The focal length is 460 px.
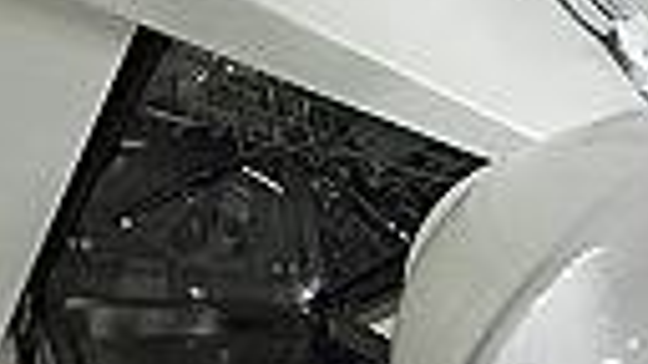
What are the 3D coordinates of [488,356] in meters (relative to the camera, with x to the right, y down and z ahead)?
(0.040, 0.042, 0.109)

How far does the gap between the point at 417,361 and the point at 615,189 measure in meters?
0.065

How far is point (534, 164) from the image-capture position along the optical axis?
147 millimetres

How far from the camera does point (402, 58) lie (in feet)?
1.002

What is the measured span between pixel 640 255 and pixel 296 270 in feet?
3.177

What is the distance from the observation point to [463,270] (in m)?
0.131

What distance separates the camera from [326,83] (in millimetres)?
290

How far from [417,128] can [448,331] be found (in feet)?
0.800

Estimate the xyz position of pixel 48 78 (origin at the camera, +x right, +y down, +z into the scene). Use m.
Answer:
(-0.175, -0.066, 0.296)

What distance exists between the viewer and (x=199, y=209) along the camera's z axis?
3.433ft

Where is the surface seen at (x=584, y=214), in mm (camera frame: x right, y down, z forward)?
(64, 8, 111)

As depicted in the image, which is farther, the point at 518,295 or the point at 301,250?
the point at 301,250

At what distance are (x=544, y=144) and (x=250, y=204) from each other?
1.016 meters

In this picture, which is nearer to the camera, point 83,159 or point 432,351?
point 432,351

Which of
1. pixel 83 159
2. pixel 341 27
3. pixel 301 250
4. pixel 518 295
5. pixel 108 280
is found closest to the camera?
pixel 518 295

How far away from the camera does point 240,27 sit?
247mm

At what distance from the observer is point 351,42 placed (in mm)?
276

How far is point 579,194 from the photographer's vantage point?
0.389ft

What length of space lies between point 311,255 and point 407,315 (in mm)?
983

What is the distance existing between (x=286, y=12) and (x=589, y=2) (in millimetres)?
700

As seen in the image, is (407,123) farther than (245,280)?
No

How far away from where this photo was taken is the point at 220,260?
1009 mm

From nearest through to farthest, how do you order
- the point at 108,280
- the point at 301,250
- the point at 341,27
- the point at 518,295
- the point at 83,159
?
the point at 518,295
the point at 341,27
the point at 83,159
the point at 108,280
the point at 301,250
